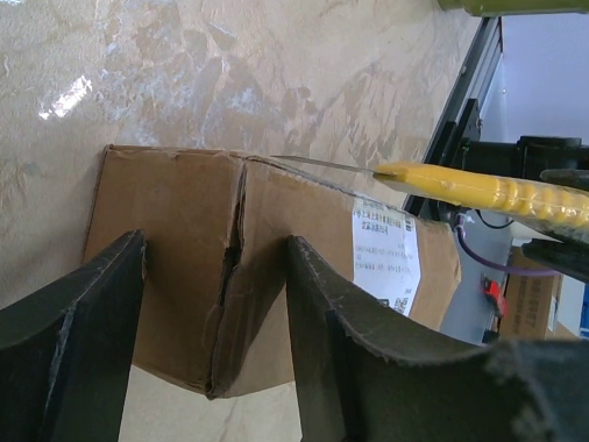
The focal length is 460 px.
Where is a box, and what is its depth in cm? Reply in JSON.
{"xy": [219, 213], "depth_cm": 13.3}
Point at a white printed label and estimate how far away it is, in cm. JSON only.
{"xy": [384, 233], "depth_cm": 21.0}
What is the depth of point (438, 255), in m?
0.27
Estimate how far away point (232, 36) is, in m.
0.23
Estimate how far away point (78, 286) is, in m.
0.10
